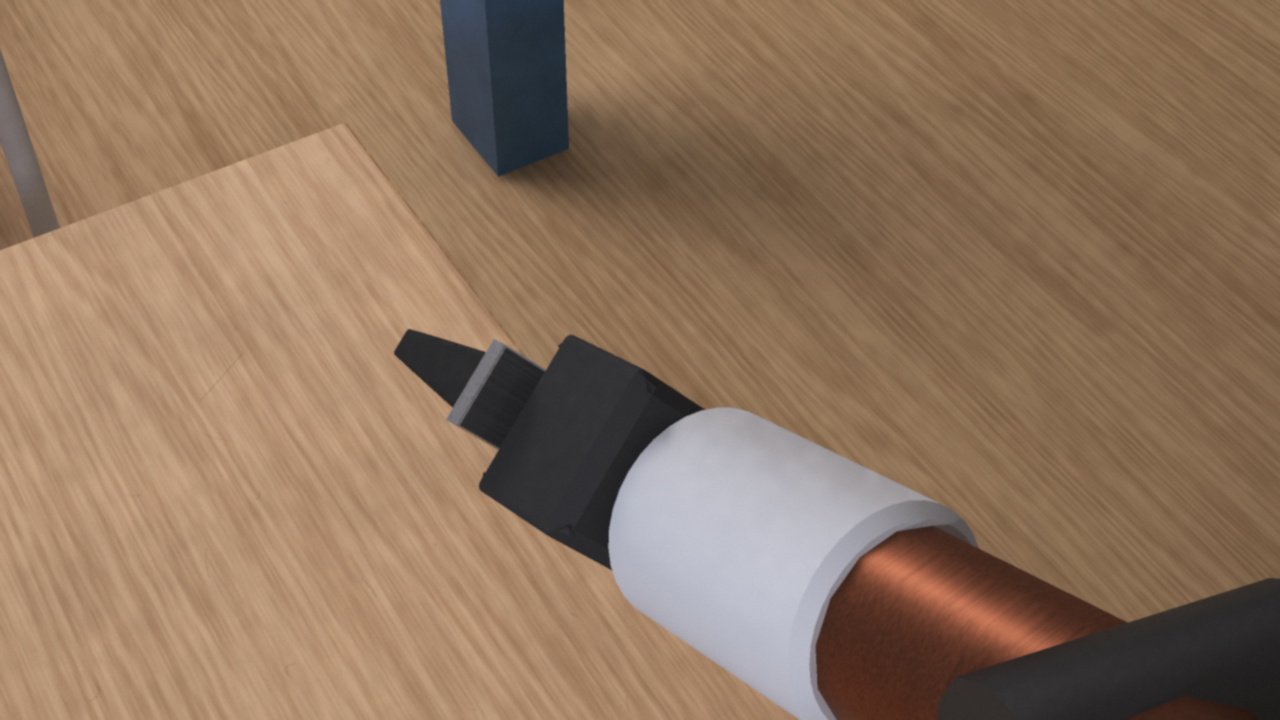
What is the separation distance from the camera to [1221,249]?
1930 mm

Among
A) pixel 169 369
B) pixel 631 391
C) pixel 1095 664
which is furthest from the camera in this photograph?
pixel 169 369

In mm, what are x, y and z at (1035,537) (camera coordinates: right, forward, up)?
(375, 1666, -168)

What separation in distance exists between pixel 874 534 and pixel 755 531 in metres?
0.026

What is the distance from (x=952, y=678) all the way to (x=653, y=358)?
1.507 m

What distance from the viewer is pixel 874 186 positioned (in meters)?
1.998

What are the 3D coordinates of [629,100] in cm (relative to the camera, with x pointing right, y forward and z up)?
(-1.3, 209.9, 31.0)

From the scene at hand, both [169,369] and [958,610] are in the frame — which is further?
[169,369]

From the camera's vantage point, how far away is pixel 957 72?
2.136 m

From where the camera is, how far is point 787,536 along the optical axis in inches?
13.78

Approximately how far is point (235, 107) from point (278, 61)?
0.096 metres

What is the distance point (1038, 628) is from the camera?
0.311 meters

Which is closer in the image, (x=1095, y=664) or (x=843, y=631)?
(x=1095, y=664)

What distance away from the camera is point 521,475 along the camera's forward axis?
404mm

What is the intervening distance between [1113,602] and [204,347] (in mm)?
1064

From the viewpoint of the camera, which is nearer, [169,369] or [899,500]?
[899,500]

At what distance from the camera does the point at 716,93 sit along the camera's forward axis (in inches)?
83.01

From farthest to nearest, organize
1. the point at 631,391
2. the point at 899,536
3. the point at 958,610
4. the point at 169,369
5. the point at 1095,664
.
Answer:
the point at 169,369 → the point at 631,391 → the point at 899,536 → the point at 958,610 → the point at 1095,664

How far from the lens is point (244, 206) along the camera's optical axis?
2.805 ft

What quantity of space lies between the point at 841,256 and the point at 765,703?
4.223 ft

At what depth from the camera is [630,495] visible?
38.7 cm

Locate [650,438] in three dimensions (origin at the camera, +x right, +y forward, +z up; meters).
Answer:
(0.002, 0.395, -0.018)

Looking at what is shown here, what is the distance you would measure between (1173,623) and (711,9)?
198.5cm
